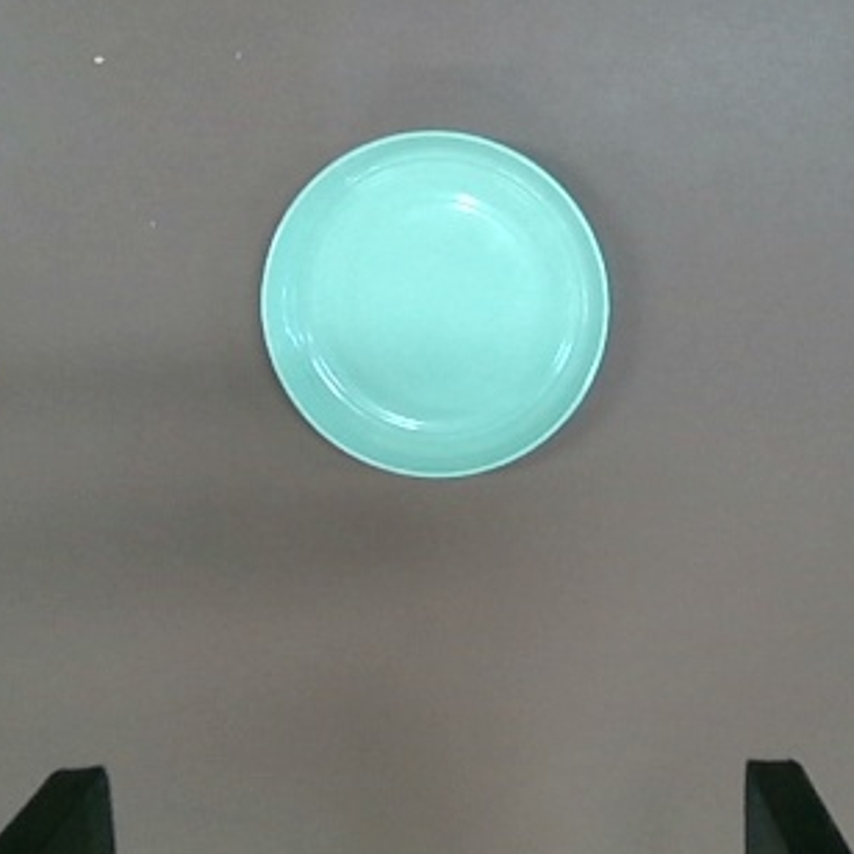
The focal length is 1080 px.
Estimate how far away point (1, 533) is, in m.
0.675
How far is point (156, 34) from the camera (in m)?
0.614
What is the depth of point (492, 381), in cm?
63.9
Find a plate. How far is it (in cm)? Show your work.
Pixel: (433, 292)
Endpoints: (262, 303), (608, 303)
Apparent size = 608 - 262 = 346 px
Real size ≈ 19.8 cm
Depth = focal length × real size / apparent size = 1080 × 19.8 / 346 = 61.8 cm
